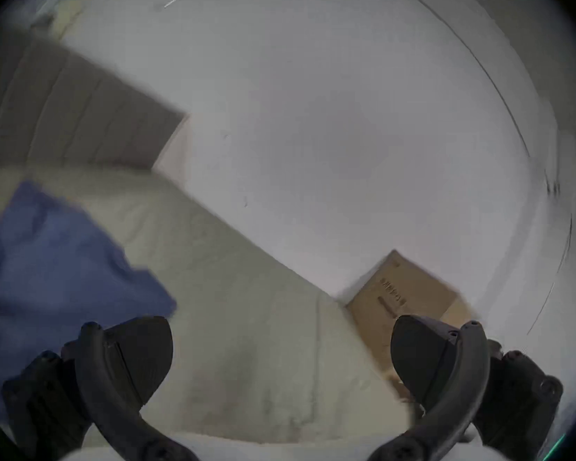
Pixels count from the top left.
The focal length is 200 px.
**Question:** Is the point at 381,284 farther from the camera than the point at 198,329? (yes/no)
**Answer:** Yes.

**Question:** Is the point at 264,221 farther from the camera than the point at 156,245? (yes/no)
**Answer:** Yes.

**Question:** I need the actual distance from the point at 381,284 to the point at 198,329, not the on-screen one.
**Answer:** 101.8 cm.

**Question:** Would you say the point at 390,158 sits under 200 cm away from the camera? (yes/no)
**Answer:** Yes.

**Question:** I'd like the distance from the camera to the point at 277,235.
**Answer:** 112.2 cm.

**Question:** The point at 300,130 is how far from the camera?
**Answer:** 99.1 cm.

